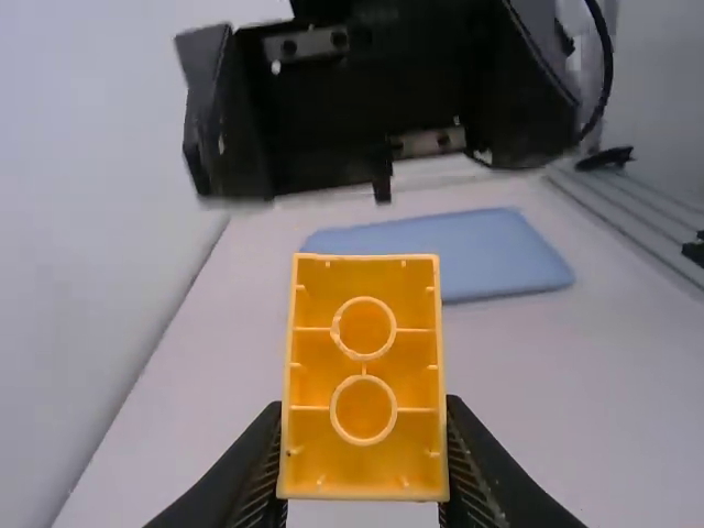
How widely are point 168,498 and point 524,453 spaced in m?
0.306

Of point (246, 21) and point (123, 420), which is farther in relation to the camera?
point (246, 21)

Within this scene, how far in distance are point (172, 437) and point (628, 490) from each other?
0.406 metres

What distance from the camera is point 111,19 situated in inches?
22.13

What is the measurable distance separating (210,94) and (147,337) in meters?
0.530

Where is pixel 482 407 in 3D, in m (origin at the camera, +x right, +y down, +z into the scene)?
(0.115, 0.133, 0.410)

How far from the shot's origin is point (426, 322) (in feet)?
0.302

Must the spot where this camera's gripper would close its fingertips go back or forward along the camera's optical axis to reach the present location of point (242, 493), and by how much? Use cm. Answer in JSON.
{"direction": "back", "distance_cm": 3.6}

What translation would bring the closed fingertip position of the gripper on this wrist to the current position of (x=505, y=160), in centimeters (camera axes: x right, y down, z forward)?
(5.2, -7.4, 6.1)

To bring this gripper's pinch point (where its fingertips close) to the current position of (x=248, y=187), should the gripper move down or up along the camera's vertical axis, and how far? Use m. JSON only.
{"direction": "up", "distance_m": 0.059}

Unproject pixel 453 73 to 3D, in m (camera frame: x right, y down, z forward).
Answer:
(0.036, -0.076, 0.166)

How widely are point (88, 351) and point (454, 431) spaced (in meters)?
0.486

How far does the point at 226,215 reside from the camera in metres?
0.929

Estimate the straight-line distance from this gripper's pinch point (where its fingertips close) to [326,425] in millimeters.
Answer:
13

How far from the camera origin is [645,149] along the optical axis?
0.829 m

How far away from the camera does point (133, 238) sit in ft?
1.829

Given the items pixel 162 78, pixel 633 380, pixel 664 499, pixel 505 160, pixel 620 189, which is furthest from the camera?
pixel 620 189

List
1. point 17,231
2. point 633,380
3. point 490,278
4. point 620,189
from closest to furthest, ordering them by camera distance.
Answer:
point 17,231
point 633,380
point 490,278
point 620,189

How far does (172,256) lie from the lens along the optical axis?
65.7 cm

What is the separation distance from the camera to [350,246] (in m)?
0.756

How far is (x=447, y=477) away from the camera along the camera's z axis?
80 mm

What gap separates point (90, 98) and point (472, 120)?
0.505 m

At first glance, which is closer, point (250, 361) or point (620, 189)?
point (250, 361)

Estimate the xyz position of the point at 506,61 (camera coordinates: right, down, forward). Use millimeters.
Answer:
(48, -69, 141)

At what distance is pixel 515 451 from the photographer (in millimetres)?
364

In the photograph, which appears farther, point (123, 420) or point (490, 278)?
point (490, 278)

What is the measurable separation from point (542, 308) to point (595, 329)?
6.5 cm
